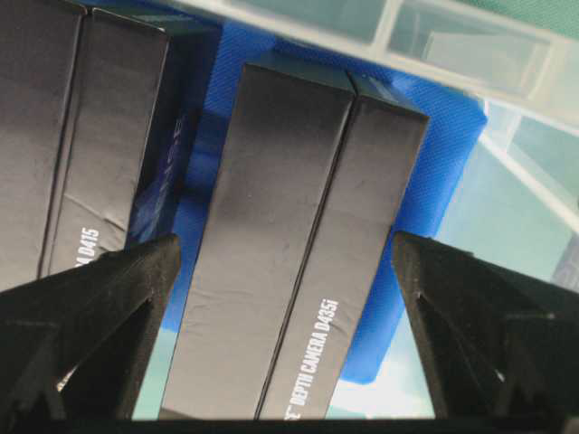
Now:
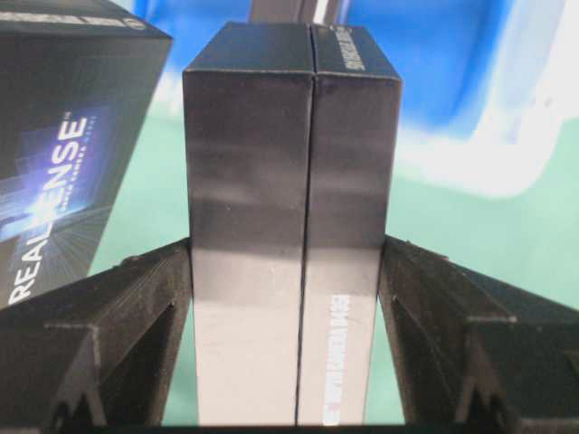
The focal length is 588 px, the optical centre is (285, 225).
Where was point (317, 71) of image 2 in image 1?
moved
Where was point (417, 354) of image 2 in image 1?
on the gripper
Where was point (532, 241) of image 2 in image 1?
out of view
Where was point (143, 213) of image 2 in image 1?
out of view
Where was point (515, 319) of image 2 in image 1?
on the gripper
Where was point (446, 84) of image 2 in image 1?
hidden
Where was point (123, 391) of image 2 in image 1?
on the gripper
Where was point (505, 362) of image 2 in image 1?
on the gripper
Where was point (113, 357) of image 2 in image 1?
on the gripper
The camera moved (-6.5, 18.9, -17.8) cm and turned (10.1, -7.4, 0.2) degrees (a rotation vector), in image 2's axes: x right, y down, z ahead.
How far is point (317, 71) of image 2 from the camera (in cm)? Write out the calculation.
In image 1: it moved, so can't triangulate
Depth by eye: about 13.0 cm
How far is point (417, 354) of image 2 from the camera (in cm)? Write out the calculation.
In image 1: it moves with the camera, so can't triangulate
Depth by eye: about 12.5 cm
